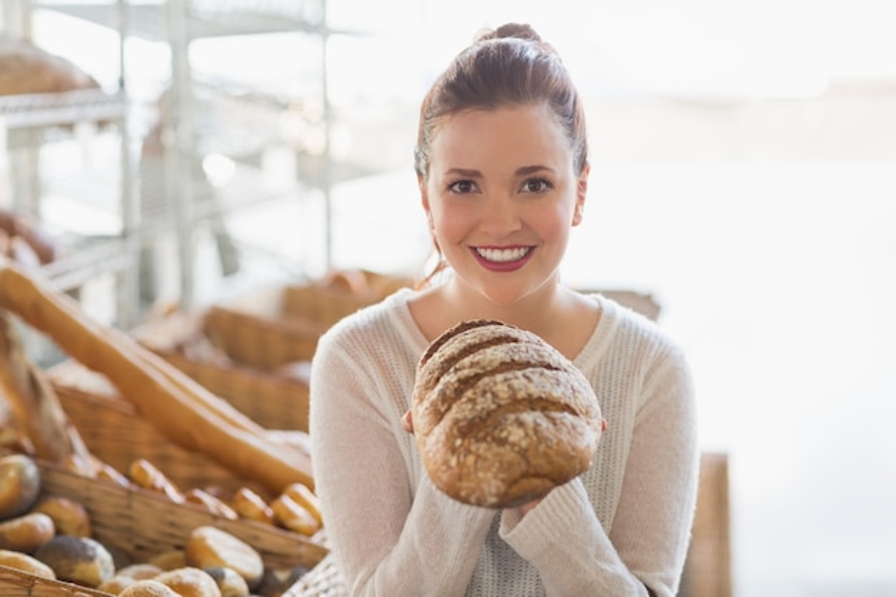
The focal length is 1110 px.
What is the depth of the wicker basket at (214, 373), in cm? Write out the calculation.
Edges: (147, 322), (306, 431)
True size: about 40.9 cm
Size in pixels = sqrt((306 - 147)^2 + (431 - 322)^2) = 193 px
Distance = focal length * true size / size in pixels = 1110 * 40.9 / 193 = 235.2 cm
